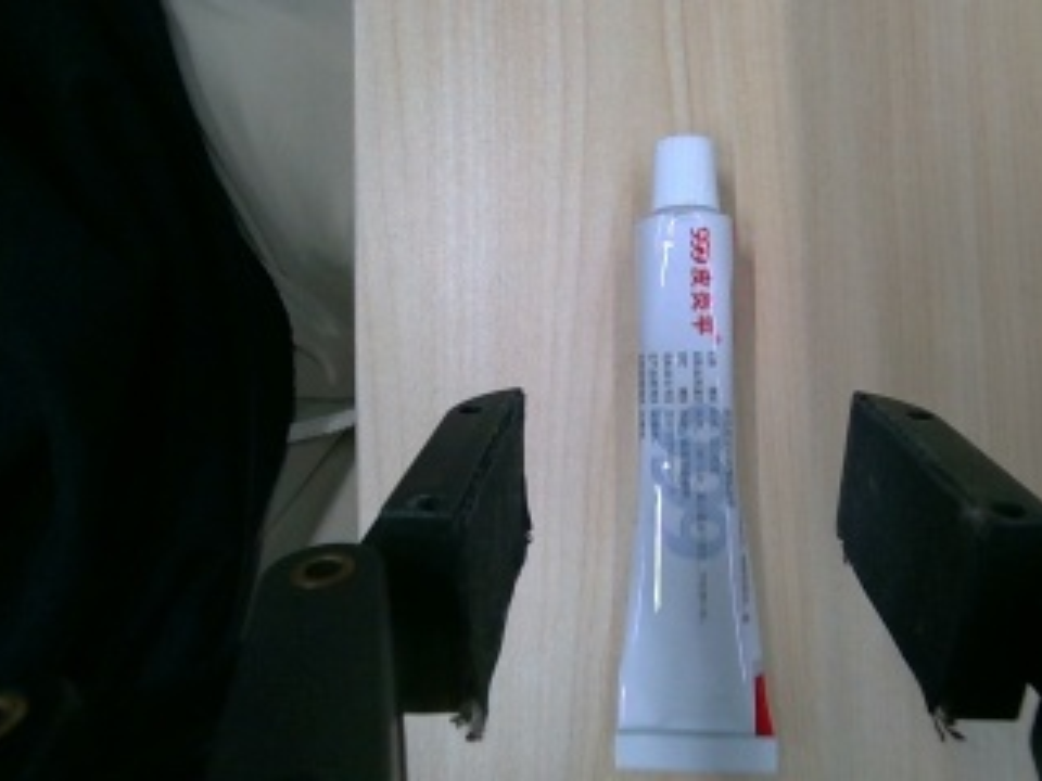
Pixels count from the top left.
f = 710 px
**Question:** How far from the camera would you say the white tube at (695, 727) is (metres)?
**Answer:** I'd say 0.151 m.

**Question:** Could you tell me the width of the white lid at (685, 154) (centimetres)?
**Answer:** Approximately 1.2 cm.

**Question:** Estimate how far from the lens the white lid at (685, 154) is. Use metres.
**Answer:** Close to 0.151 m.

